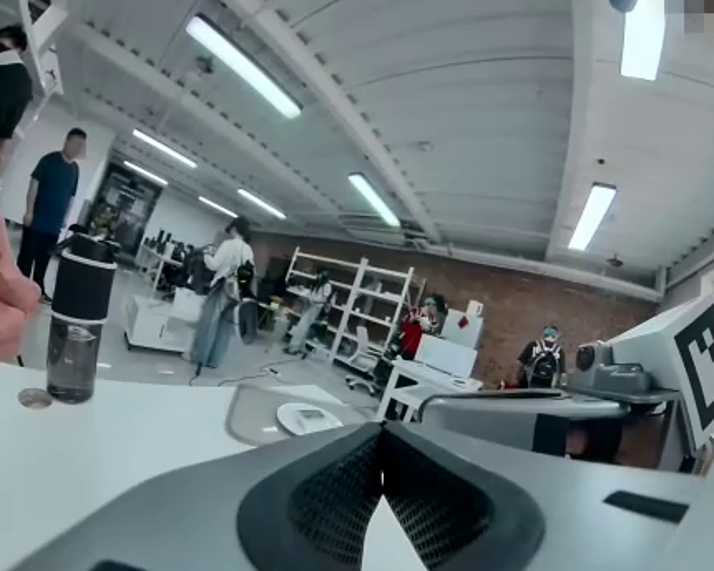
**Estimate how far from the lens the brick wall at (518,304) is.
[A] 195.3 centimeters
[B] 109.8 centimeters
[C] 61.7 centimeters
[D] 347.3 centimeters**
[D] 347.3 centimeters

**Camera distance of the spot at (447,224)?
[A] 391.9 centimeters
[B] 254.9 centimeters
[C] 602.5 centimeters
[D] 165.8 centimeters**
[A] 391.9 centimeters

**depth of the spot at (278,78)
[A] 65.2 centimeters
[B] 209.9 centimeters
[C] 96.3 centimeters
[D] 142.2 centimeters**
[B] 209.9 centimeters

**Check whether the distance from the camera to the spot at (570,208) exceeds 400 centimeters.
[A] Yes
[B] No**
[B] No

